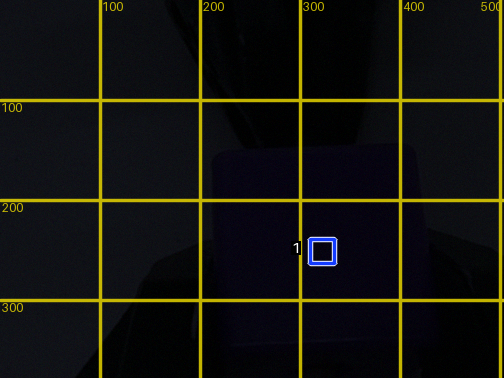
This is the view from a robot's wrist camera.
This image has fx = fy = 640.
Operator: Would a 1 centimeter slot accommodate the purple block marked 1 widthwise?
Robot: nope
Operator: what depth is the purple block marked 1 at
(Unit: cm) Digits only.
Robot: 8.1
